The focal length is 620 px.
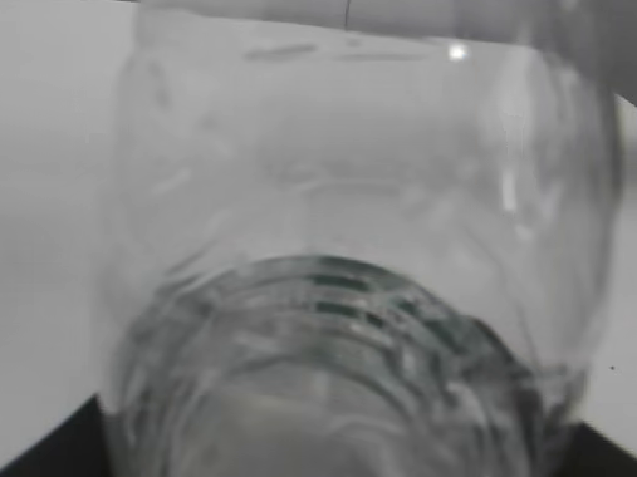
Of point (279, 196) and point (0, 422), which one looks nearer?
point (0, 422)

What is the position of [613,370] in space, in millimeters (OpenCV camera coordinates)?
(103, 46, 224)

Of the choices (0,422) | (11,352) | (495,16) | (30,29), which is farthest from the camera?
(495,16)

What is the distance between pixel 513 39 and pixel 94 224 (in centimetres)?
46.8

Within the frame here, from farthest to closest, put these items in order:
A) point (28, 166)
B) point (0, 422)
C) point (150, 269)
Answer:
point (28, 166)
point (150, 269)
point (0, 422)

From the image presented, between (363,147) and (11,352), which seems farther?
(363,147)

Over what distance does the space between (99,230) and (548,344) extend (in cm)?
18.3

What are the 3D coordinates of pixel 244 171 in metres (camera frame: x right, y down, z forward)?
(-0.039, -0.035, 0.319)

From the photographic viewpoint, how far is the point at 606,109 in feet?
1.499

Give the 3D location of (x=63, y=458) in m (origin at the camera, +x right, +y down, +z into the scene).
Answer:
(-0.032, 0.027, 0.079)

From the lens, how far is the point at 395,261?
272 millimetres

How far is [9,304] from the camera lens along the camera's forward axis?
0.701ft

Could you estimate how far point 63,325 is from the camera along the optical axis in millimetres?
208

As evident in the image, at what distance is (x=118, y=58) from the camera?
43.4cm

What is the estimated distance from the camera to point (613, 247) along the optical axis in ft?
0.972

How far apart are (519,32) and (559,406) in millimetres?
465

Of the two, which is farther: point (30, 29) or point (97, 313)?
point (30, 29)

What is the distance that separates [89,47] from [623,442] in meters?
0.415

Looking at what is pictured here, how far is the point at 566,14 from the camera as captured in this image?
0.578 m

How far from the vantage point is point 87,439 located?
0.083 metres

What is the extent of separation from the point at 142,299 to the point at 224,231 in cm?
5.7

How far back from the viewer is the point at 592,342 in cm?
23.8

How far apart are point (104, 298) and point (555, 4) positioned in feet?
1.706
